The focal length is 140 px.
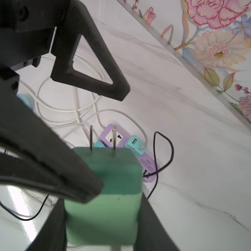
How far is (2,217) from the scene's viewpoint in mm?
267

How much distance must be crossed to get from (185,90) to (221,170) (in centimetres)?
23.1

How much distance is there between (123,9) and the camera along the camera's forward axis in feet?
1.850

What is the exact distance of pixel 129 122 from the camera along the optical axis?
0.414 meters

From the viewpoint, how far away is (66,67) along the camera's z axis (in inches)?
4.92

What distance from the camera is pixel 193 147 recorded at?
43.8 centimetres

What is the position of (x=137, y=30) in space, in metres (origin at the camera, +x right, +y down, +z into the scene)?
(0.040, -0.336, 0.540)

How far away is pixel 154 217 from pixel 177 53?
58.9cm

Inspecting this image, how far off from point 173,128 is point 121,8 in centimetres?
48.7

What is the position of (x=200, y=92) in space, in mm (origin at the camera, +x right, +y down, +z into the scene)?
(228, -101, 509)

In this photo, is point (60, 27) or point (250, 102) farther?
point (250, 102)

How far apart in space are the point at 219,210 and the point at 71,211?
43.5 cm

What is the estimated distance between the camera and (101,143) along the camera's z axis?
36.2 centimetres

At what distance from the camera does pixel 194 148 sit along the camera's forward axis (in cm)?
43.8

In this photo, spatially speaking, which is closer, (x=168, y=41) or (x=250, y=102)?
(x=250, y=102)

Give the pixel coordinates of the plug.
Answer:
(105,192)

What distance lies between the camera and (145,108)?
440 mm

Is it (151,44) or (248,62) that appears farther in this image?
(151,44)
